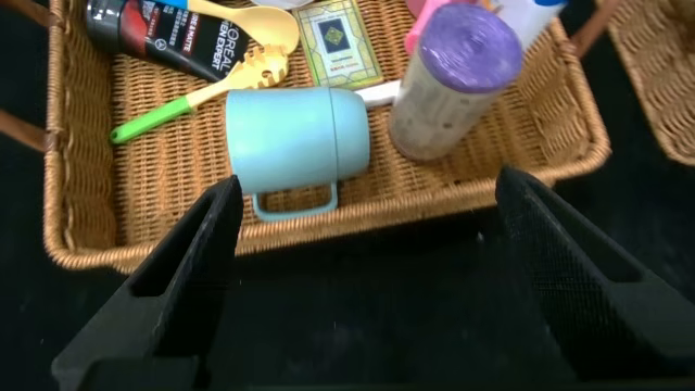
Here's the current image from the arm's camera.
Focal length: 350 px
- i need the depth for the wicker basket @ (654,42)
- 31.4 cm
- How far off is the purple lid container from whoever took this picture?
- 20.8 cm
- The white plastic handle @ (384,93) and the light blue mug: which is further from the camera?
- the white plastic handle
